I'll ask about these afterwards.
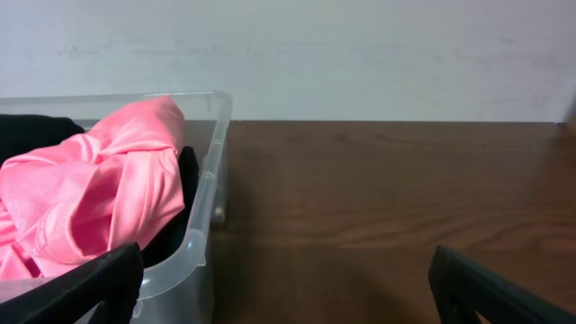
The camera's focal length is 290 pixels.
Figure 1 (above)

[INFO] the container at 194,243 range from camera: 14.9 cm.
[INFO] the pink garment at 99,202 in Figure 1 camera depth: 15.8 cm.
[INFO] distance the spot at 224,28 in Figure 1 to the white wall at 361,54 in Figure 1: 25.7 cm.
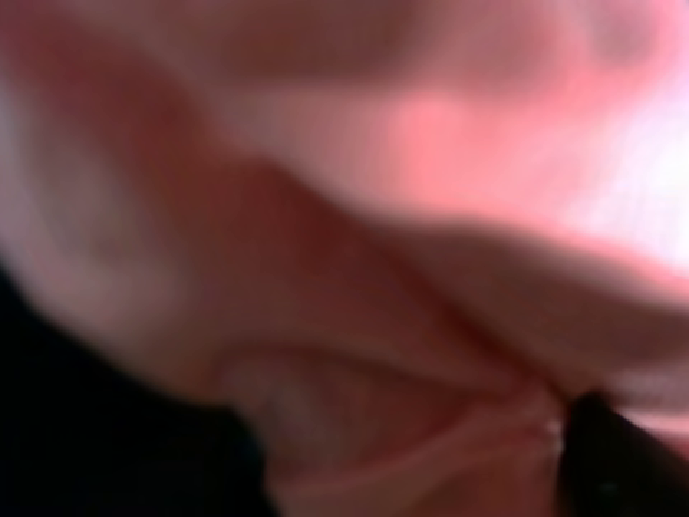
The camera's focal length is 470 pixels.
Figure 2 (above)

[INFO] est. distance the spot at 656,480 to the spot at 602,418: 1.9 cm.
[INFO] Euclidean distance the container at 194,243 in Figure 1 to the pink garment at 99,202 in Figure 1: 5.9 cm.
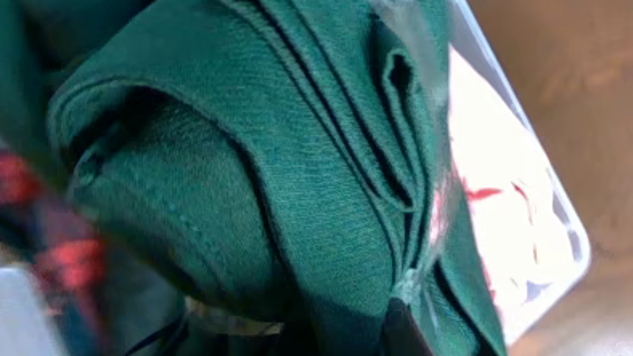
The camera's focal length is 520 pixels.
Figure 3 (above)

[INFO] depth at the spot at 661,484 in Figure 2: 6.4 cm.
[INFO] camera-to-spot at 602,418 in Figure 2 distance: 8.4 cm.
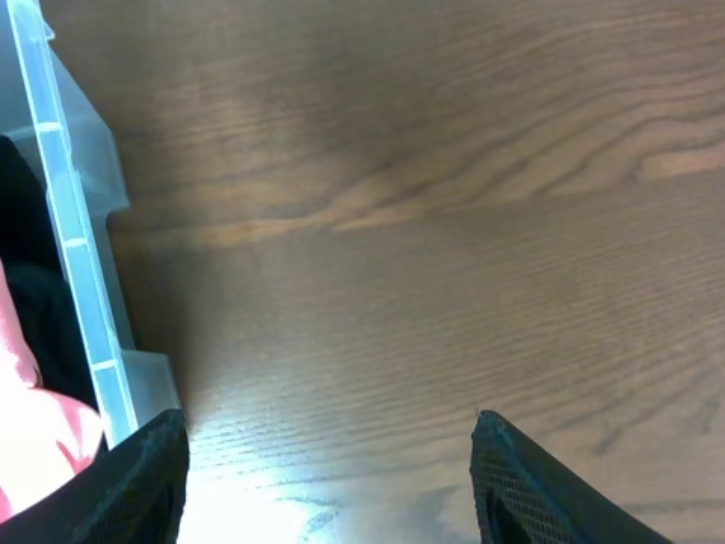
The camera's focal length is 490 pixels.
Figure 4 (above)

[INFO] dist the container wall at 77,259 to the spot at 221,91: 19.5 cm.
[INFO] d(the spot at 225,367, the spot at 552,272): 23.4 cm.
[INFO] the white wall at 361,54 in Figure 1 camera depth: 55.1 cm.
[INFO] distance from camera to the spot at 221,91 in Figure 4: 34.0 cm.
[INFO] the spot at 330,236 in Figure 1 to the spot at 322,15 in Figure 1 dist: 39.0 cm.
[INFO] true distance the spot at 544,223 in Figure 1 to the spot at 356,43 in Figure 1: 39.5 cm.
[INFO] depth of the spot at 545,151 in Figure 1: 50.6 cm.
